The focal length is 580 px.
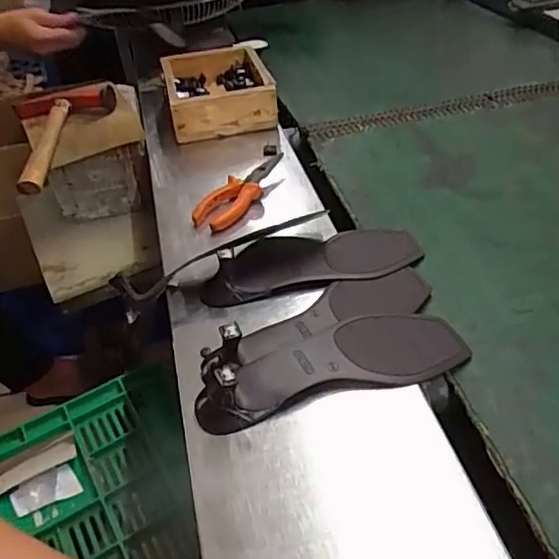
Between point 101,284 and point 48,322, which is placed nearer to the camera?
point 101,284

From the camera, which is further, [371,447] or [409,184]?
[409,184]

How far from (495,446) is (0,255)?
1.189m

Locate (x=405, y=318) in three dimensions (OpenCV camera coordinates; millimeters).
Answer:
(119, 37, 551)

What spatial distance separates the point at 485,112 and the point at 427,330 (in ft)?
1.618

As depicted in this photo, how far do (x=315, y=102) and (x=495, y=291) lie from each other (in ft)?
3.098

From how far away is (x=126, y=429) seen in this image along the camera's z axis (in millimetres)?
763

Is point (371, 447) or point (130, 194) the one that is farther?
point (130, 194)

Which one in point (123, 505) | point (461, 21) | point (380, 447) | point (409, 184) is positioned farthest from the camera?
point (461, 21)

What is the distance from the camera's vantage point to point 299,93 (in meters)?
1.377

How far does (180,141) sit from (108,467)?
18.11 inches

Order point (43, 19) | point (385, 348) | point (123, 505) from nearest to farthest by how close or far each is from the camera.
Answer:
point (385, 348), point (123, 505), point (43, 19)

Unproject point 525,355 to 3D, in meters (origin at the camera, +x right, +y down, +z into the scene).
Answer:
(0.225, 0.070, 0.531)

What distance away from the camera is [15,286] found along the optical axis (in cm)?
139.6

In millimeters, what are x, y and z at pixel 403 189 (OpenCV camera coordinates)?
(158, -114, 740)

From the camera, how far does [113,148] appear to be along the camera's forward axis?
851 mm

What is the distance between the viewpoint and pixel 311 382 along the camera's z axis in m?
0.485

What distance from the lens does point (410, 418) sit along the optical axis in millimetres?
470

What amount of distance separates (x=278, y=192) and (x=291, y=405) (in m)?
0.338

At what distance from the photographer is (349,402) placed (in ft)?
1.584

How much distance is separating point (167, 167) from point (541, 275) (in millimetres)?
539

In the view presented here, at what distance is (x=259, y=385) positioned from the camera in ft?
1.594

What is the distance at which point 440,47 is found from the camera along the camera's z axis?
1348mm
